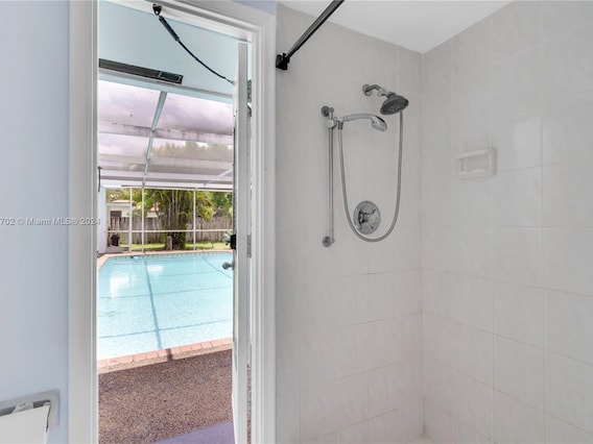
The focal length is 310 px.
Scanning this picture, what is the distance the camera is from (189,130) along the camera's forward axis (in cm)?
352

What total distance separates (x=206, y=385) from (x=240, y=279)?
1370mm

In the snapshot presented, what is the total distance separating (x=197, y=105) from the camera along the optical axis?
2.85 m

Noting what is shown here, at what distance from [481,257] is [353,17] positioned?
1.29 m

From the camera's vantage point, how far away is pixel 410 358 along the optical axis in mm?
1696

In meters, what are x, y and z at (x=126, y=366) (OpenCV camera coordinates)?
(-1.34, 1.15, 2.45)

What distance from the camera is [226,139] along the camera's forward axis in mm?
3705

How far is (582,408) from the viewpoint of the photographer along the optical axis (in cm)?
111

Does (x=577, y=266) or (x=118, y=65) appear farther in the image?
(x=118, y=65)

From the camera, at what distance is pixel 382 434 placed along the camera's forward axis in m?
1.59

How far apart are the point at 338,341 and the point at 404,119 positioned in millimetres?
1226

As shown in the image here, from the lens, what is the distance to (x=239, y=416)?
1.35 m

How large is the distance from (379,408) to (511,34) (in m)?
1.87

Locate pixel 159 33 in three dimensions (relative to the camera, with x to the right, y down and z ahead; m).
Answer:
(-0.67, -0.93, 1.52)

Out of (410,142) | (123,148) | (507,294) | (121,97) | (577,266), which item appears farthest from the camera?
(123,148)

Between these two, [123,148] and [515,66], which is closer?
[515,66]

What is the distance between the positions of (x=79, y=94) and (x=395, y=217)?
54.1 inches

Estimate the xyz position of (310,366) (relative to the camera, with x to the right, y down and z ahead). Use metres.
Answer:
(0.07, 0.67, 1.42)

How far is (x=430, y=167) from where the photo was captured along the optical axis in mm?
1691

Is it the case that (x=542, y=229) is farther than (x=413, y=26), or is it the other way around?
(x=413, y=26)

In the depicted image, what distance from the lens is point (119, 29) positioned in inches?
57.9

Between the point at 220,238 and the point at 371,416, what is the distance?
8.87 metres

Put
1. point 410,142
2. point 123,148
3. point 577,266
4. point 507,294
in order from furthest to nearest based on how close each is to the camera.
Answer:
1. point 123,148
2. point 410,142
3. point 507,294
4. point 577,266
